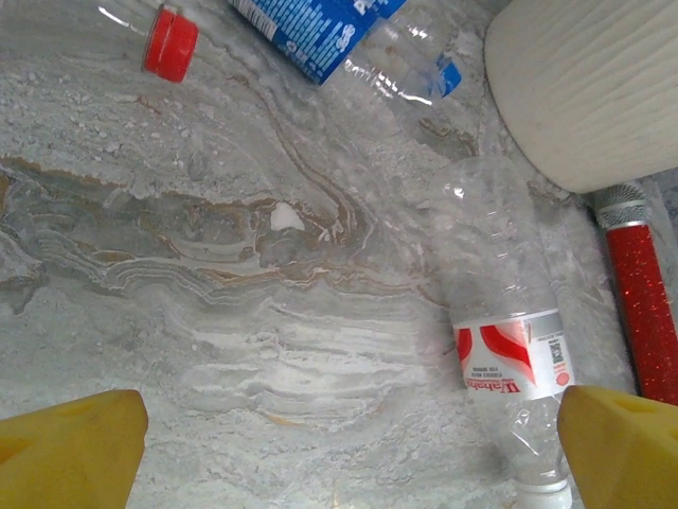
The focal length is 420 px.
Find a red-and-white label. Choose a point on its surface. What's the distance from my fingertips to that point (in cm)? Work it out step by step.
Where the fingertips would meet: at (350, 411), depth ≈ 9.3 cm
Red-and-white label: at (514, 357), depth ≈ 24.5 cm
Forward = object depth − fingertip depth = 24.5 − 9.3 = 15.2 cm
Right of the fingertips ≈ 9.9 cm
Down from the fingertips ≈ 2.6 cm
Straight-line distance = √(forward² + right² + down²) = √(15.2² + 9.9² + 2.6²) = 18.3 cm
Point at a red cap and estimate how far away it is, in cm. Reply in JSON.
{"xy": [173, 37], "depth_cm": 18.7}
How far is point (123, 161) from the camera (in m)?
0.206
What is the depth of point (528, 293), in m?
0.253
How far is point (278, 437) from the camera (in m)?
0.213
